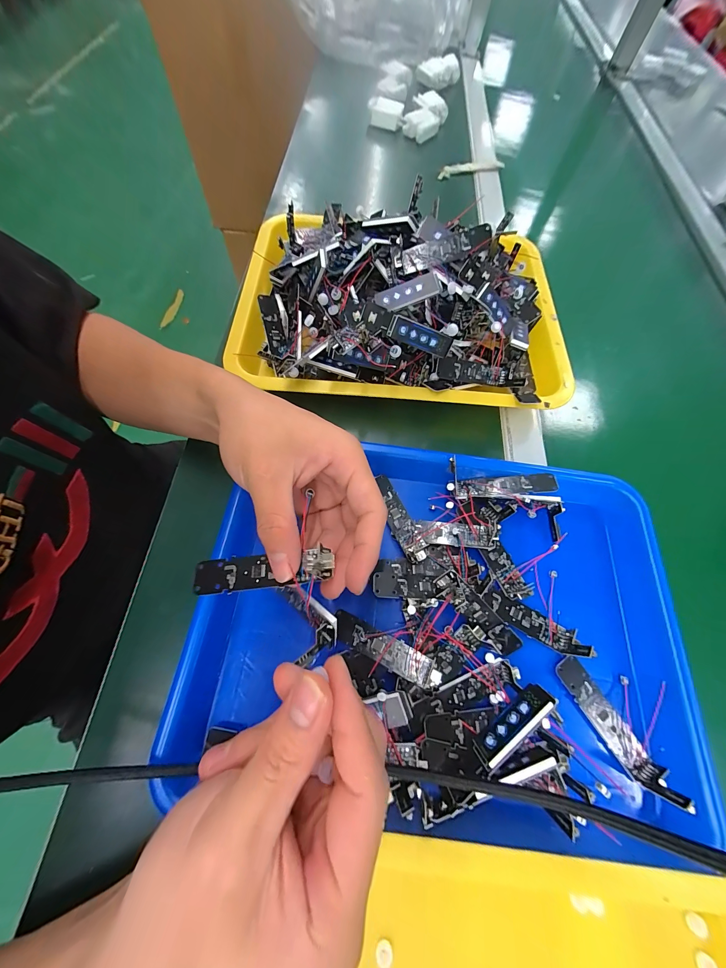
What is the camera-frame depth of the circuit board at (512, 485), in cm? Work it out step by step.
Opposite edges: (453, 493), (558, 484)
Actual size across the line of sight ≈ 8.6 cm
Size in the image = √((558 − 453)² + (493 − 484)²) = 105 px
Focal length ≈ 310 px
Depth = focal length × actual size ÷ size in the image = 310 × 8.6 ÷ 105 = 25.4 cm
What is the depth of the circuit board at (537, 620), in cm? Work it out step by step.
Opposite edges: (482, 595), (593, 657)
Actual size across the line of sight ≈ 9.3 cm
Size in the image = √((593 − 482)² + (657 − 595)²) = 127 px
Depth = focal length × actual size ÷ size in the image = 310 × 9.3 ÷ 127 = 22.7 cm
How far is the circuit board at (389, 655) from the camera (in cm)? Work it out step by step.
Opposite edges: (336, 621), (442, 683)
Actual size across the line of sight ≈ 8.3 cm
Size in the image = √((442 − 336)² + (683 − 621)²) = 123 px
Depth = focal length × actual size ÷ size in the image = 310 × 8.3 ÷ 123 = 20.9 cm
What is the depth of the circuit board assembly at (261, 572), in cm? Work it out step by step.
Opposite edges: (194, 580), (334, 563)
Actual size across the line of sight ≈ 7.8 cm
Size in the image = √((334 − 194)² + (580 − 563)²) = 141 px
Depth = focal length × actual size ÷ size in the image = 310 × 7.8 ÷ 141 = 17.1 cm
